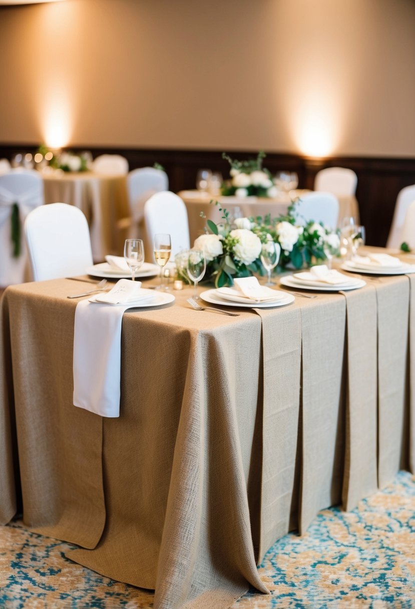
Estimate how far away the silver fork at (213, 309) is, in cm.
216.8
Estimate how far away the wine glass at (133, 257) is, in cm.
231.6
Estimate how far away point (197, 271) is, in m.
2.248
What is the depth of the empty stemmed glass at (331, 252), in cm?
284.0
